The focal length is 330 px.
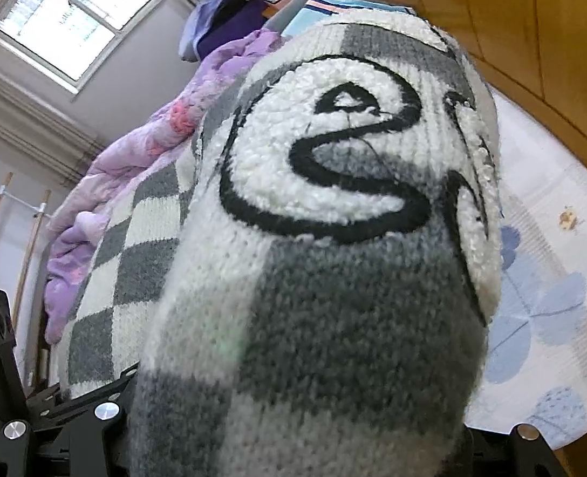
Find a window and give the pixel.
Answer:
[75,5]

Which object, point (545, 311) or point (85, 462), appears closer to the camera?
point (85, 462)

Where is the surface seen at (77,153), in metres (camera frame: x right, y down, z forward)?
(-2.240, -0.948, 2.889)

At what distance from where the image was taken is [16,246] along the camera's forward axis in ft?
7.206

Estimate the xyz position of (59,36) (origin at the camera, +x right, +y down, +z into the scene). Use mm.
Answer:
(-2105, -1969, 2098)

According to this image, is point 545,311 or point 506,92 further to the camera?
point 506,92

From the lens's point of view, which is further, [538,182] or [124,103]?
[124,103]

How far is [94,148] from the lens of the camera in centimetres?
293.8

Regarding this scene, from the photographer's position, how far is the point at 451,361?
56 mm

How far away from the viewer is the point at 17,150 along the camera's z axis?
2466mm

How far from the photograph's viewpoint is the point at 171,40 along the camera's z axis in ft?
8.196

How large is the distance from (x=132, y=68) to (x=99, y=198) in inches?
74.62

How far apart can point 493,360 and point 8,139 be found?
150.27 inches

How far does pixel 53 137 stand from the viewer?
2.613 metres

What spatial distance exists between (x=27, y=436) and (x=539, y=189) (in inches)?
25.27

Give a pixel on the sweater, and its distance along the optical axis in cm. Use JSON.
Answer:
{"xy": [323, 318], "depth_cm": 5.5}

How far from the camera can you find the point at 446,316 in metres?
0.057

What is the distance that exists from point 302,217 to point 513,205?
554mm

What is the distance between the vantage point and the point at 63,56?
2.264m
